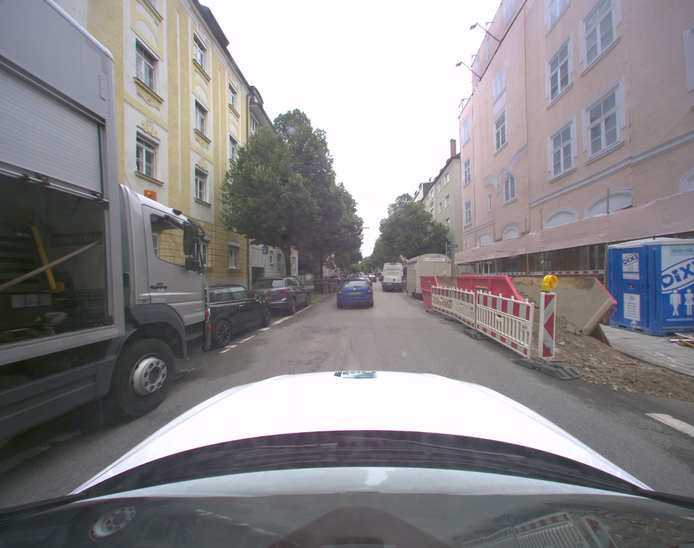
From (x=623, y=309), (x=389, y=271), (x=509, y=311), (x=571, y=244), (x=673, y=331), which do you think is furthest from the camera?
(x=389, y=271)

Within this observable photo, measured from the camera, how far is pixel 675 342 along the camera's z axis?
17.9 ft

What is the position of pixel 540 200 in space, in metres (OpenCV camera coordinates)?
(9.28, -3.47, 12.76)

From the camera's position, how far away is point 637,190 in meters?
8.17

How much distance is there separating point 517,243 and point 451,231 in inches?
682

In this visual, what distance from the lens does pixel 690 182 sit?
6838 mm

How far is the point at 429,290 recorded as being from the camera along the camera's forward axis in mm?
12401

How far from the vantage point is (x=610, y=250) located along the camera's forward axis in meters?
7.03

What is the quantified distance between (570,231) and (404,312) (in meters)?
7.07

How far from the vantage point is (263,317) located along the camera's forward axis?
26.8 feet

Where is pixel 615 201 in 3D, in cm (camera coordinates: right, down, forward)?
(902, -242, 890)

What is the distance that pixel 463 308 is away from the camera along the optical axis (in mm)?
7722

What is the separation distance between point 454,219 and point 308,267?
27080mm

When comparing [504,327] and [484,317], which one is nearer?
[504,327]

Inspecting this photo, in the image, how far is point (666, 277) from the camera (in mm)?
6075

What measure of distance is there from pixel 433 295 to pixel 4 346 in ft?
35.4

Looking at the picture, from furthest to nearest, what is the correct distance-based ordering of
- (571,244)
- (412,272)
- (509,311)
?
1. (412,272)
2. (571,244)
3. (509,311)

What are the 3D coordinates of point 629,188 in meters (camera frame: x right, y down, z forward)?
(8.99, -2.67, 8.39)

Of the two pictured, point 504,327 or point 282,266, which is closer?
point 504,327

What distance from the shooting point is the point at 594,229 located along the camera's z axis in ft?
29.5

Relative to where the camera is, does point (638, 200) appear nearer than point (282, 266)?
Yes

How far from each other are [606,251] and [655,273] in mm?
1254

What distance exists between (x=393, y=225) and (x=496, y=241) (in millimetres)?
15487
